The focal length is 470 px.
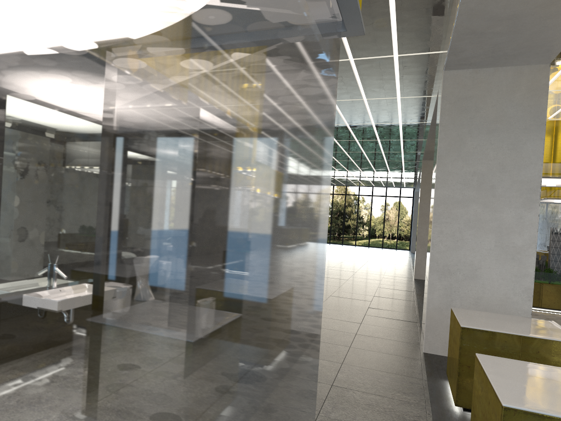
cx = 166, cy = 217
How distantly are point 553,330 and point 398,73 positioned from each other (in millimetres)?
6903

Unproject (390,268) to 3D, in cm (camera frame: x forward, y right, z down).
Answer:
(2539, 1215, 275)

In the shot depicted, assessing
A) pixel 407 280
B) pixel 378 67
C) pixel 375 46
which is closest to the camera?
pixel 375 46

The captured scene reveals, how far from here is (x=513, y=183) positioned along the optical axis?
8336 mm

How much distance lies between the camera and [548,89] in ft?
26.7

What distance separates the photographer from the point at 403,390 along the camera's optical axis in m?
6.83

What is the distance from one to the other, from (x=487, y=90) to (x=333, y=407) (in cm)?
654

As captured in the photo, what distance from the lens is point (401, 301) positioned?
576 inches

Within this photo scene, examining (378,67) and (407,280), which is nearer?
(378,67)

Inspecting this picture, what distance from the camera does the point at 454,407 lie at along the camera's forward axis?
631 cm

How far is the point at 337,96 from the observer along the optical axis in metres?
13.2

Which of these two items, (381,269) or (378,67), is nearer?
(378,67)

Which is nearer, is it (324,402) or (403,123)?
(324,402)

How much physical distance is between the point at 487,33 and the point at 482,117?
6.58 ft

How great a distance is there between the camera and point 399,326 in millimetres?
11011

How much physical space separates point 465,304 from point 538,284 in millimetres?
8657

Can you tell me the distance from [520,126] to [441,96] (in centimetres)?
138

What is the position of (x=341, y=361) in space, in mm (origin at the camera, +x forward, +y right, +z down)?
(8015, 2976, 2465)

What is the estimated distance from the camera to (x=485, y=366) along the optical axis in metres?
4.32

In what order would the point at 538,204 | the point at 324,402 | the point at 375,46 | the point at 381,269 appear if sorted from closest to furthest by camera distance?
1. the point at 324,402
2. the point at 538,204
3. the point at 375,46
4. the point at 381,269

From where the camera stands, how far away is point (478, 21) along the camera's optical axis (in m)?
6.64

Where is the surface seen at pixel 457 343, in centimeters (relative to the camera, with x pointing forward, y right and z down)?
(633, 392, 170)

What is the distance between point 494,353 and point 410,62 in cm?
664
